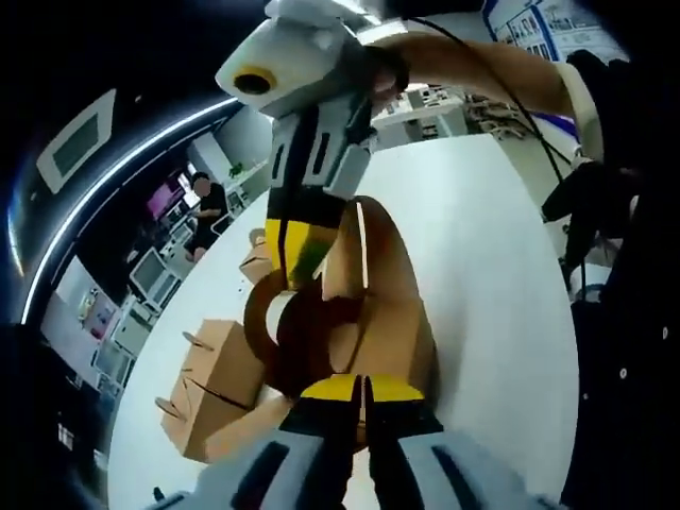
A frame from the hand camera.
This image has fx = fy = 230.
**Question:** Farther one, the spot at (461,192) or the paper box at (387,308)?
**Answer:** the spot at (461,192)

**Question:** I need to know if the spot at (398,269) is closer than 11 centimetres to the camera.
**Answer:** no

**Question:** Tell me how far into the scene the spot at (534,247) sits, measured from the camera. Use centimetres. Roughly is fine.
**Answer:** 24 centimetres

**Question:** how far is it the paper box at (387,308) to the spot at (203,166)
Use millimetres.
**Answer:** 6318 millimetres

